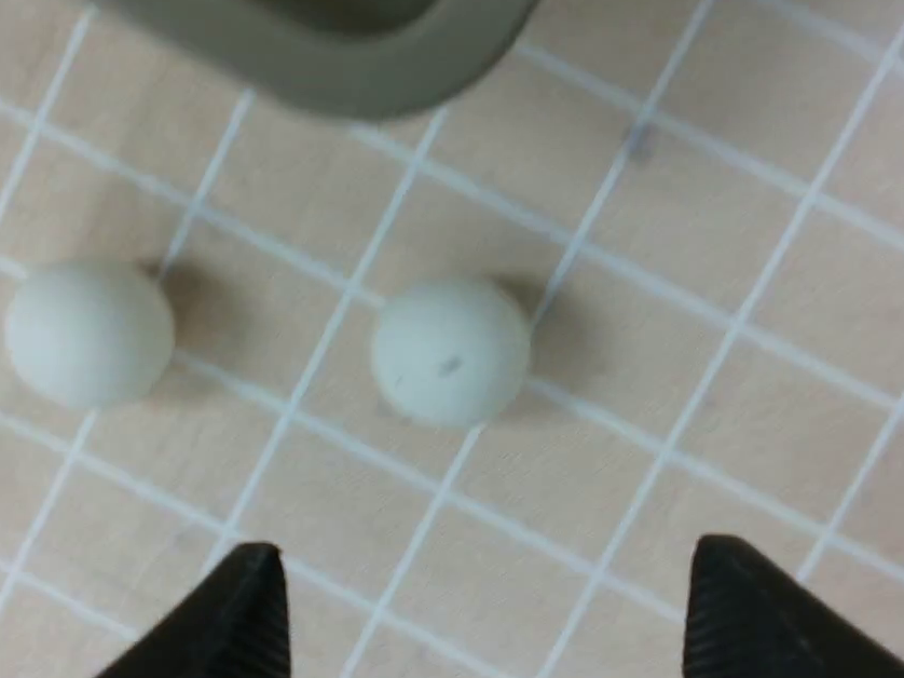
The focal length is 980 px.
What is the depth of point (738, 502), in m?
0.26
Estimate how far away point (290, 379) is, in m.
0.27
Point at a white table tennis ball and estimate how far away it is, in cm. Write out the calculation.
Pixel: (91, 324)
Opposite edges: (90, 260), (90, 407)
Size in the image = 407 - 260 = 147 px
Real size ≈ 3.6 cm
Depth = focal length × real size / size in the image = 980 × 3.6 / 147 = 24.0 cm
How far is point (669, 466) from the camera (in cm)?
26.4
